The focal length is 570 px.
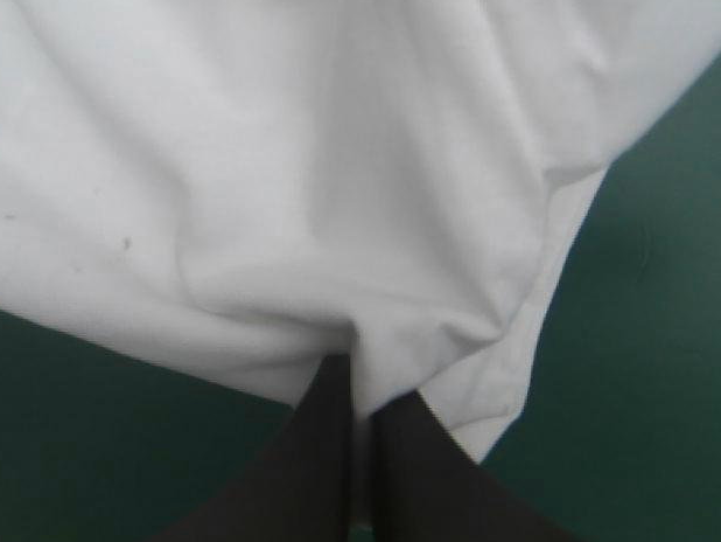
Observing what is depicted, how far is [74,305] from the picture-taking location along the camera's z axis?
0.437 feet

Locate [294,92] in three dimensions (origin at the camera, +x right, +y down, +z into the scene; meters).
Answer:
(-0.014, -0.038, 0.123)

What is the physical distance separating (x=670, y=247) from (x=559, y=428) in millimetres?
54

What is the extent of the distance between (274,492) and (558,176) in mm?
86

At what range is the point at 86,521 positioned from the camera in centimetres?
19.5

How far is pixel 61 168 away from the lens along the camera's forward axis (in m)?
0.129

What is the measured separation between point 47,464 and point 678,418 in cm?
18.6

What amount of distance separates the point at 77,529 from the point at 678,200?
0.205 m

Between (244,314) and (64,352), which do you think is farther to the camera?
(64,352)

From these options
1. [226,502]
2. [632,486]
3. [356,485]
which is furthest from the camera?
[632,486]

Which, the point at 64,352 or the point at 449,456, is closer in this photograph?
the point at 449,456

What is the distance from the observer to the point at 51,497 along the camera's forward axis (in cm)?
19.3

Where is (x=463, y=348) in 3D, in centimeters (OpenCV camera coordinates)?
(2.2, 1.6, 12.4)

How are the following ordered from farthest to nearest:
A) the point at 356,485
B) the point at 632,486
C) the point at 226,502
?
the point at 632,486, the point at 356,485, the point at 226,502

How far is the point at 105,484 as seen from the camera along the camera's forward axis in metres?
0.188

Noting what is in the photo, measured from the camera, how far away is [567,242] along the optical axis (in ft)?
0.430

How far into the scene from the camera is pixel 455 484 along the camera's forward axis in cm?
7.6

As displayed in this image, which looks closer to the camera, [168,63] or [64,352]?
[168,63]

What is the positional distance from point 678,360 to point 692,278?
2.1 centimetres

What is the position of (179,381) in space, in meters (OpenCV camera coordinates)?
(-0.052, 0.032, 0.167)

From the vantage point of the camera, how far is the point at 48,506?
0.195 m

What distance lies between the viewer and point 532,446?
0.157 meters

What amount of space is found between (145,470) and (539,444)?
0.388ft
